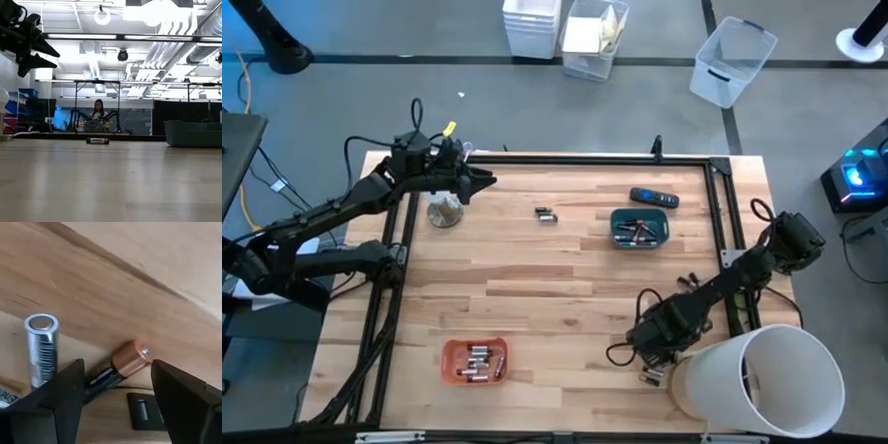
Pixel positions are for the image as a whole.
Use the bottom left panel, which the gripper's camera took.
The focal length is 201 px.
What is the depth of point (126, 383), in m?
0.125
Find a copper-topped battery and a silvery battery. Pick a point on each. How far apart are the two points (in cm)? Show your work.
Copper-topped battery: at (116, 367), depth: about 10.5 cm
Silvery battery: at (40, 345), depth: about 8.6 cm
Gap across the image: about 3.6 cm
Depth gap = 10.5 - 8.6 = 1.9 cm
Straight-line distance = sqrt(gap across the image^2 + depth gap^2) = sqrt(3.6^2 + 1.9^2) = 4.1 cm
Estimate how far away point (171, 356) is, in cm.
11.6
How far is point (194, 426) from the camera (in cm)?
6.7
